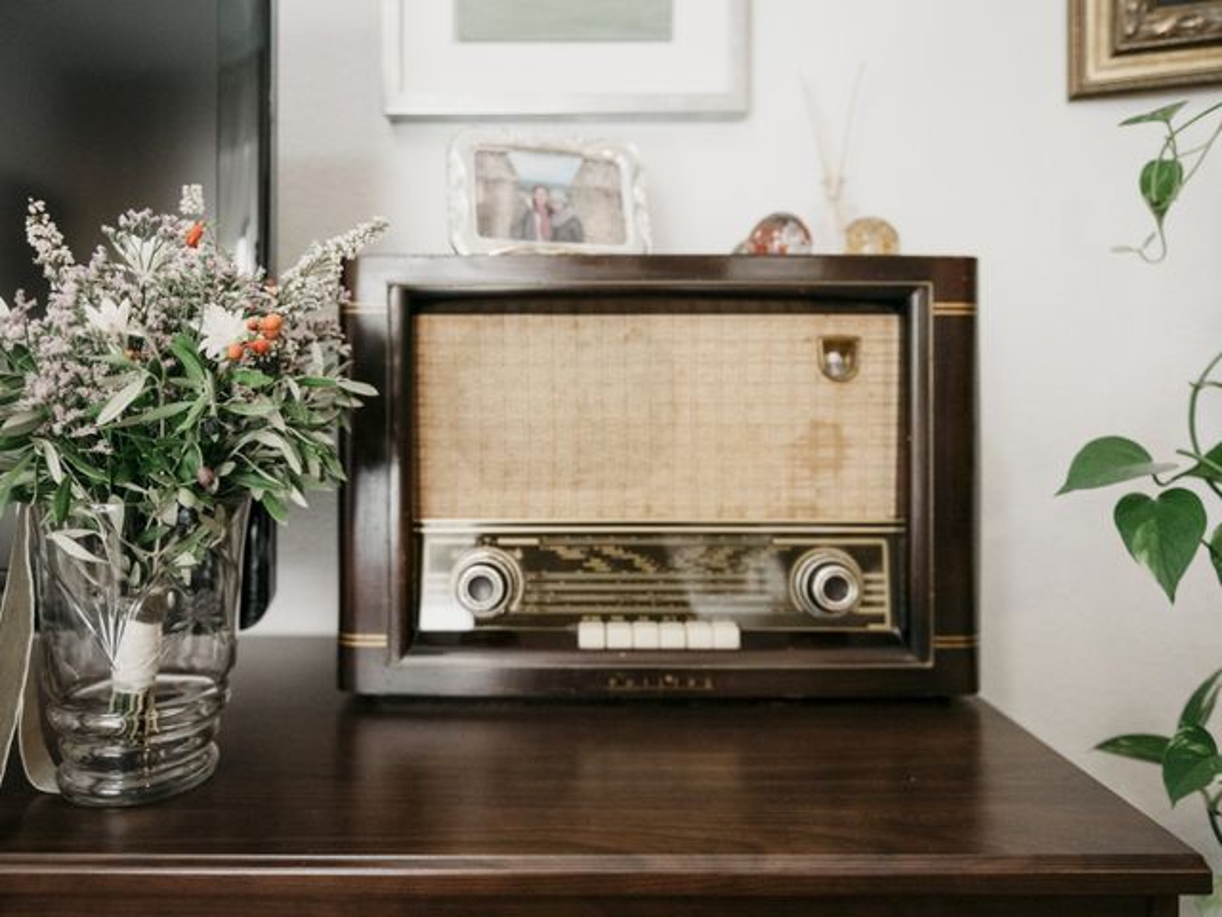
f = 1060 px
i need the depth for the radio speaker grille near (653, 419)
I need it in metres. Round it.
around 0.87 metres

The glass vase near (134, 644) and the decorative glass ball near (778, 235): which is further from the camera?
the decorative glass ball

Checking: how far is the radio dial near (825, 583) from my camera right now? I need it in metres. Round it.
around 0.87 metres

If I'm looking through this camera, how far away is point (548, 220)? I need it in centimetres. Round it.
around 100 centimetres

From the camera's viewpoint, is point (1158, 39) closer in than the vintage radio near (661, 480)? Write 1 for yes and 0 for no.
0

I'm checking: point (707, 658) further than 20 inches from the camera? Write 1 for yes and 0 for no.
1

